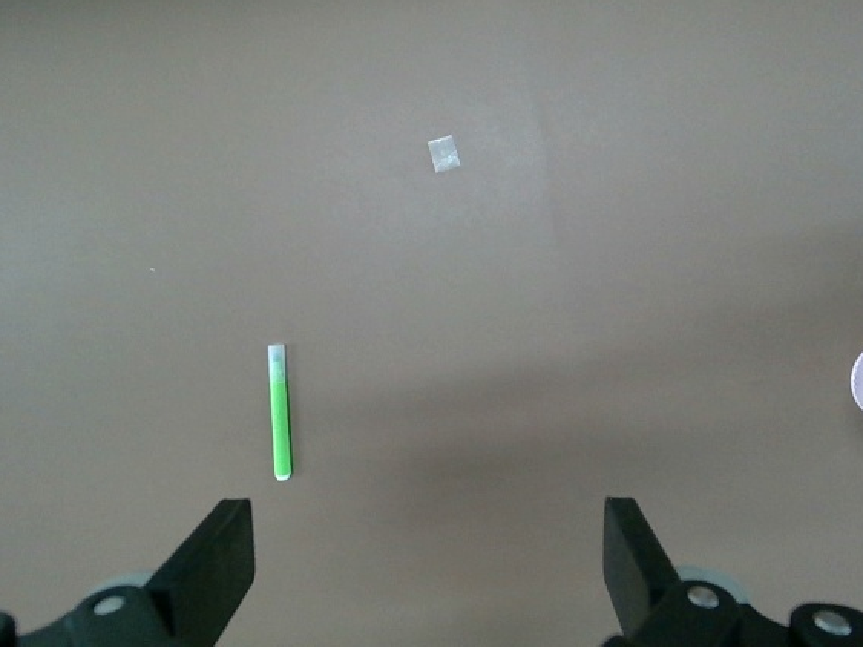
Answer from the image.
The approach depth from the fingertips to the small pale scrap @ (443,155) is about 40.7 cm.
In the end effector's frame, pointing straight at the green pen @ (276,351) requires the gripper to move down.
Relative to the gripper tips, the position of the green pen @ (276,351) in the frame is higher.
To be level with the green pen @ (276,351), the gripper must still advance 40.8 cm.
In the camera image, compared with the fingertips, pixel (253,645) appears lower.
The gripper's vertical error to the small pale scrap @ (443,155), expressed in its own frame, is 14.9 cm up.
